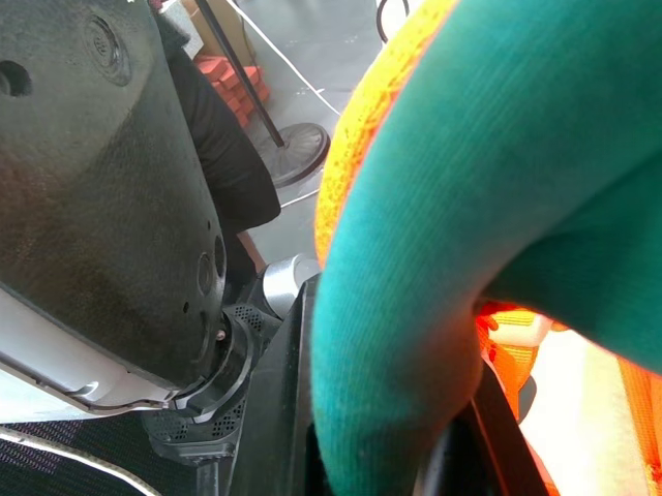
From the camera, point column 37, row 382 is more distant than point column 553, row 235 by 3.3 inches.
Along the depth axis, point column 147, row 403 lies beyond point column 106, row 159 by 2.4 inches.
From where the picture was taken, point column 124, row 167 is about 6.1 inches away.
